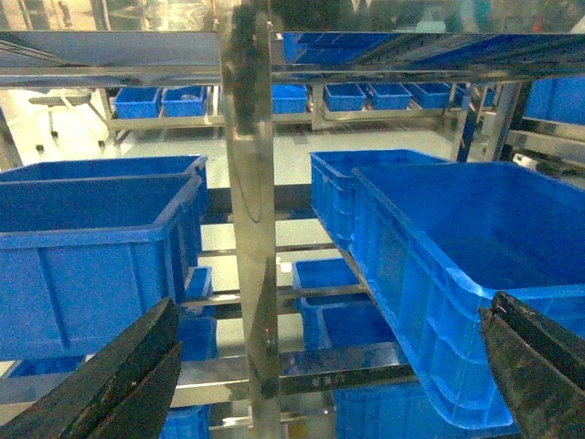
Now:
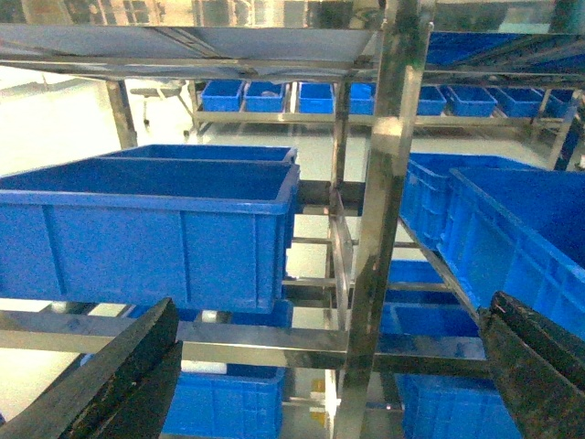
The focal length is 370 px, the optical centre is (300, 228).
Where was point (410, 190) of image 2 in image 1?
[323, 191]
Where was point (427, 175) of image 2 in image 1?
[334, 175]
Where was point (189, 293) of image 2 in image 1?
[65, 336]
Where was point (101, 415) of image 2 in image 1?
on the gripper
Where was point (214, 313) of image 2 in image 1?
hidden
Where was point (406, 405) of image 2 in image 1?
[337, 409]
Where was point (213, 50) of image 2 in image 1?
[57, 57]
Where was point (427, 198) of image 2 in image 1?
[336, 198]
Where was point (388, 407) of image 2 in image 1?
[326, 411]
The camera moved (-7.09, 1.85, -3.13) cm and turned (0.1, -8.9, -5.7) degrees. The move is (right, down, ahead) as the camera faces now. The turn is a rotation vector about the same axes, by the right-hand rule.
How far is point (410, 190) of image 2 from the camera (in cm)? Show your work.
Same point in image 1: (323, 191)
Lens distortion: small
Corrected for the turn = (323, 191) rotated by (-0.1, 8.9, 5.7) degrees = (385, 196)
Disparity in x = 385 - 410 = -25 px
Pixels from centre = 385 - 300 = 85 px
Depth = (focal length · move right - pixels from centre · move ahead) / disparity = (370 · (-7.09) - 85 · (-3.13)) / (-25) = (-2623.3 - (-266.05)) / (-25) = -2357.25 / (-25) = 94.3 cm
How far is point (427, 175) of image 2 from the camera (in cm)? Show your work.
Same point in image 1: (334, 175)
Lens distortion: small
Corrected for the turn = (334, 175) rotated by (-0.1, 8.9, 5.7) degrees = (398, 181)
Disparity in x = 398 - 427 = -29 px
Pixels from centre = 398 - 300 = 98 px
Depth = (focal length · move right - pixels from centre · move ahead) / disparity = (370 · (-7.09) - 98 · (-3.13)) / (-29) = (-2623.3 - (-306.74)) / (-29) = -2316.56 / (-29) = 79.9 cm
